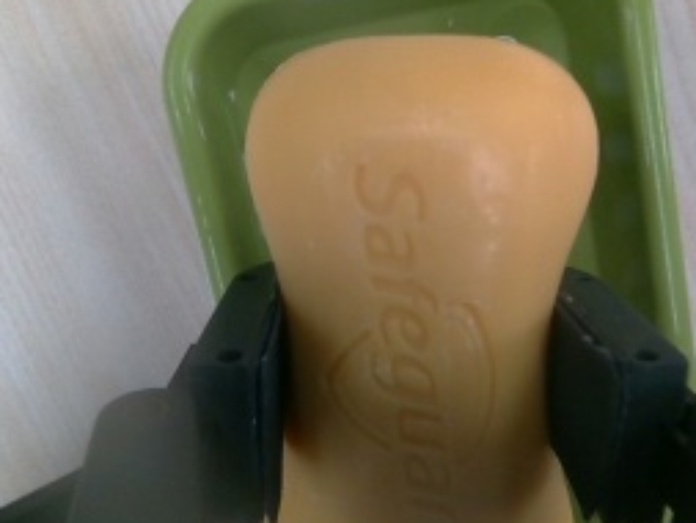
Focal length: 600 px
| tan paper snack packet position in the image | No tan paper snack packet visible. |
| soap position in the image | (422,218) |
